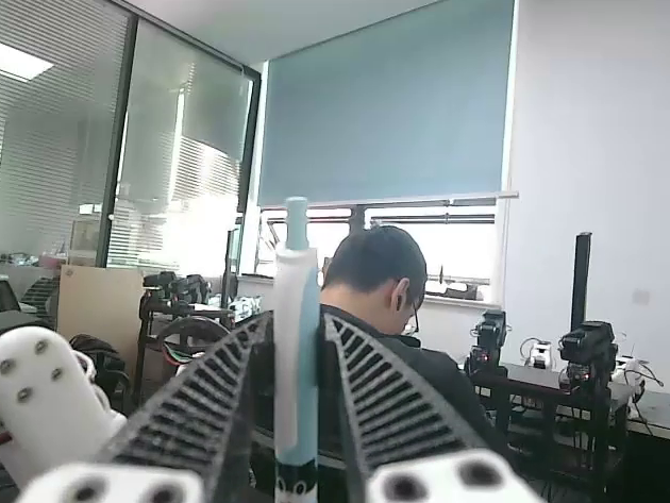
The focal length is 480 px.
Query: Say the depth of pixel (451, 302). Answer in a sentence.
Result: Pixel (451, 302) lies at roughly 2.70 m from the camera.
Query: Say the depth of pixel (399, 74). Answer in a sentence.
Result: Pixel (399, 74) lies at roughly 2.98 m from the camera.
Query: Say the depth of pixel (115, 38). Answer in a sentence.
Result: Pixel (115, 38) lies at roughly 3.03 m from the camera.
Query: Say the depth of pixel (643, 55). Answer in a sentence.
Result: Pixel (643, 55) lies at roughly 2.16 m from the camera.
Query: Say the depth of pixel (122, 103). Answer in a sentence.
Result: Pixel (122, 103) lies at roughly 3.09 m from the camera.
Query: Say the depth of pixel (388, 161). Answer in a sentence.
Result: Pixel (388, 161) lies at roughly 2.98 m from the camera.
